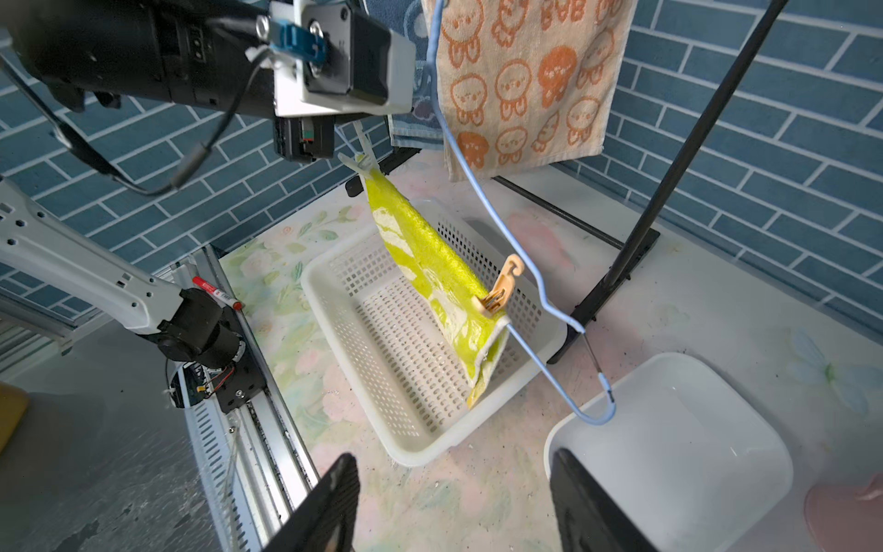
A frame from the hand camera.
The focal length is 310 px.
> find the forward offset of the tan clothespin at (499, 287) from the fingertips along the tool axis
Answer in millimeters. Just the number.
174
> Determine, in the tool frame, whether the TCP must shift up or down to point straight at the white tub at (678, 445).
down
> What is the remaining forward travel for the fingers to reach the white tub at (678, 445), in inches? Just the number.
8.3
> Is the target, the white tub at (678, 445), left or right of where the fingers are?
right
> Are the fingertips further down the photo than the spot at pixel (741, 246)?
yes
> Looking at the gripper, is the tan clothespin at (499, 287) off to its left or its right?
right
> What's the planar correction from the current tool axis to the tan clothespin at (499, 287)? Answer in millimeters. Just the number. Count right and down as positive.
(44, 31)
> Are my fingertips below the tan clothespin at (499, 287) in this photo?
yes
